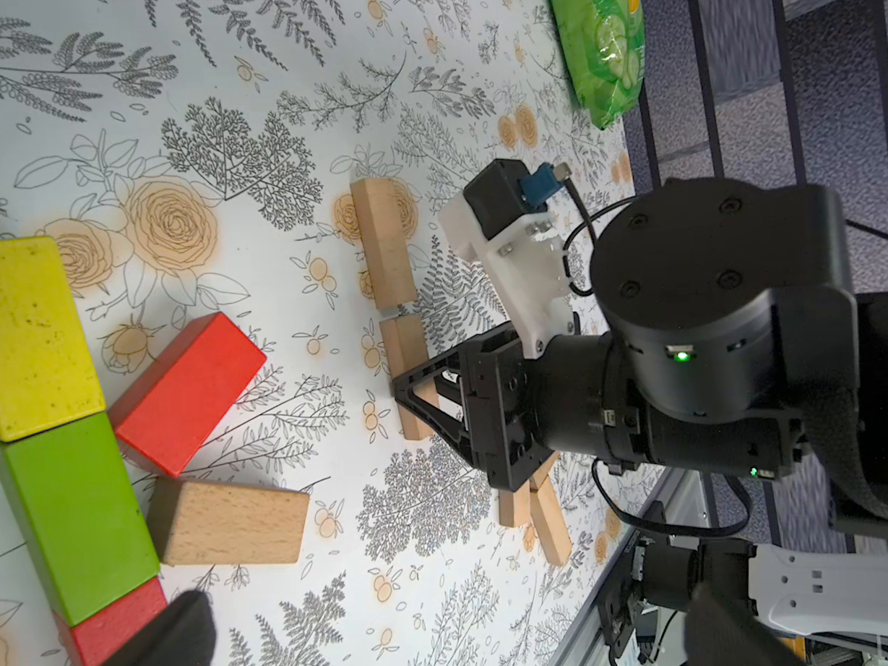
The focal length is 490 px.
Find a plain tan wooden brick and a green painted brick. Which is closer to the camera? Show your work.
Plain tan wooden brick: at (211, 523), depth ≈ 19.6 cm
Green painted brick: at (61, 471), depth ≈ 16.2 cm
Depths: 16.2 < 19.6
Closer to the camera: green painted brick
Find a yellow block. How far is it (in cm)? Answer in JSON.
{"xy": [3, 285], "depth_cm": 15.5}
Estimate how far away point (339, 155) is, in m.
0.298
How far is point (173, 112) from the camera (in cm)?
22.8
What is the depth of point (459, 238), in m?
0.258
